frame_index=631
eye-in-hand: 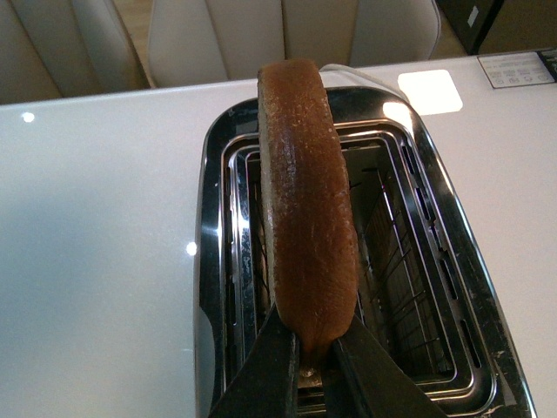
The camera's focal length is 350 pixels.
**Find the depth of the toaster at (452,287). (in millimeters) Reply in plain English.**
Estimated at 175 millimeters.

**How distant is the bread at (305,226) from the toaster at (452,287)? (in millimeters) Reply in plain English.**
It comes to 133 millimeters.

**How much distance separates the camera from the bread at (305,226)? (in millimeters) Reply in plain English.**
Approximately 77 millimeters.

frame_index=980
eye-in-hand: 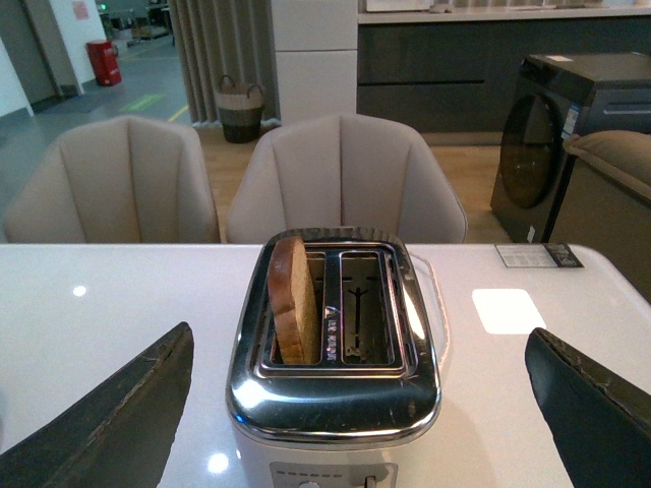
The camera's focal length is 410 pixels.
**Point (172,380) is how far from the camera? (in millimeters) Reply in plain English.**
I'd estimate 87 millimeters.

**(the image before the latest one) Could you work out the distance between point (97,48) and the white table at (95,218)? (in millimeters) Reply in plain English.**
Roughly 372 millimeters in a straight line.

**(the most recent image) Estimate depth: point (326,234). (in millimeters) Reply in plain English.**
Its depth is about 428 millimeters.

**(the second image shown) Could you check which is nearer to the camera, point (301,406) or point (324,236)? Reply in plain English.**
I'd say point (301,406).

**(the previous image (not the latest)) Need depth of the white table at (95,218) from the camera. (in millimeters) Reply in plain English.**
Looks like 439 millimeters.

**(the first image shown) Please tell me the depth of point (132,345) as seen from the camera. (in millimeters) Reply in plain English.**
It's 360 millimeters away.

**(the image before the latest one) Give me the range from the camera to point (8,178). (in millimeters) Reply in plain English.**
Somewhere near 480 millimeters.

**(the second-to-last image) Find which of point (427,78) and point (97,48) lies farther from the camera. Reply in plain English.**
It would be point (97,48).

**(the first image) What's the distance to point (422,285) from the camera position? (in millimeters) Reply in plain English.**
It's 185 millimeters away.

